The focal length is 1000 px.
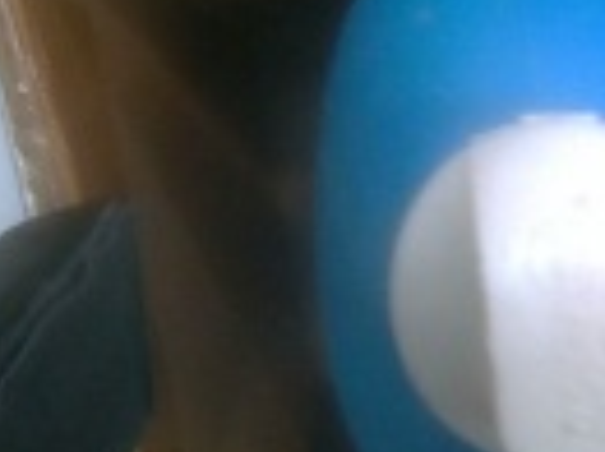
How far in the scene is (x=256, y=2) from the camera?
0.21 m

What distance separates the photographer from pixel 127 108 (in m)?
0.16

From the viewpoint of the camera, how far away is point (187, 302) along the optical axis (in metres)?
0.17

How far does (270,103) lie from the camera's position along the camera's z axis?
0.860ft

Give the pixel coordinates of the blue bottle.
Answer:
(538, 228)

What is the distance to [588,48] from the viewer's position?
0.11 metres

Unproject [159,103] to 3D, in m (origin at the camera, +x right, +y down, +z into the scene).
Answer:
(-0.024, -0.021, 0.174)

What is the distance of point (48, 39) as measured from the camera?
13.1 cm

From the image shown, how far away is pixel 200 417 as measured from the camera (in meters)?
0.16

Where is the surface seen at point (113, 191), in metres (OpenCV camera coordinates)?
(-0.025, -0.005, 0.140)

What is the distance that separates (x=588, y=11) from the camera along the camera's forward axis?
0.378ft
